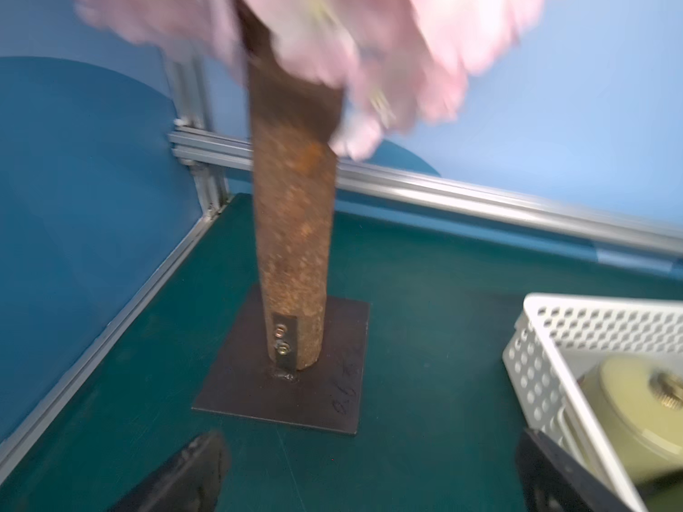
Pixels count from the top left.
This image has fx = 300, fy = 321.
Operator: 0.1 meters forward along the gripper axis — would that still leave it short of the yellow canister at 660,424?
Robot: no
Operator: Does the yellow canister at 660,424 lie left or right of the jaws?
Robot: right
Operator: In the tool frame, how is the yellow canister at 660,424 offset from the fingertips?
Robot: right: 0.193 meters, then down: 0.094 meters, then forward: 0.073 meters
